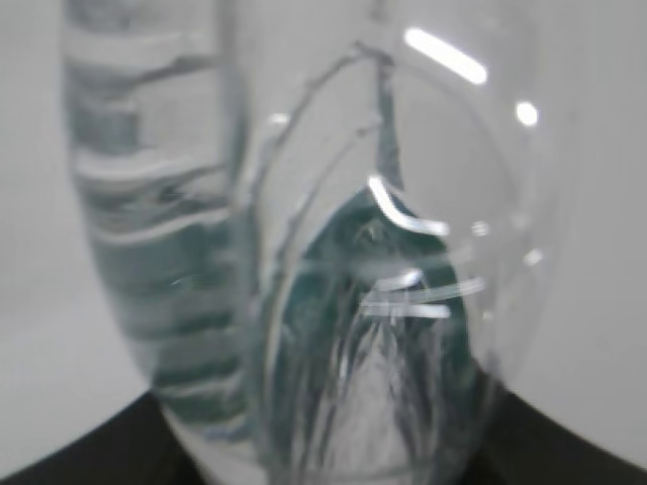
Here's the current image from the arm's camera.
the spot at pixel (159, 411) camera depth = 8 centimetres.
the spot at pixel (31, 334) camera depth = 25 centimetres.
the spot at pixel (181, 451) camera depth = 7 centimetres.
